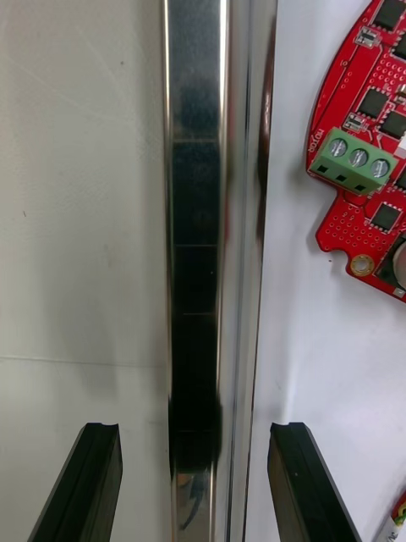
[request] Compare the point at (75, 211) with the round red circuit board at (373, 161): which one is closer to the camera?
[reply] the round red circuit board
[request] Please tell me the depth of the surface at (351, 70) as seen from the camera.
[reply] 8.0 centimetres
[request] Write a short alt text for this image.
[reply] A gripper's view of a reflective metal strip and a red circuit board on a pale surface.
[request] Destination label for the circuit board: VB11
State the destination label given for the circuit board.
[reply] VB11
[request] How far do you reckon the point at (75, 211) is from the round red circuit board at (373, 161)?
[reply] 7.8 centimetres
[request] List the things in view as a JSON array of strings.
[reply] ["red circuit board", "green screw terminal block", "shiny metal strip", "pale surface", "two dark gripper fingers", "partly visible red and white object"]
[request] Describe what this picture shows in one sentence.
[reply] A shiny metal strip runs between two pale surfaces, with part of a red circuit board at the upper right and two dark gripper fingers at the bottom.
